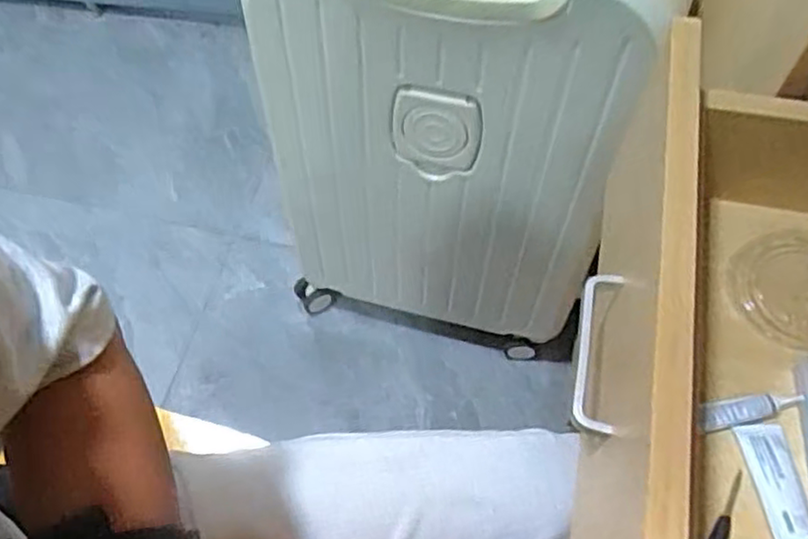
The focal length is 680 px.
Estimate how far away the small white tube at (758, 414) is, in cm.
41.7
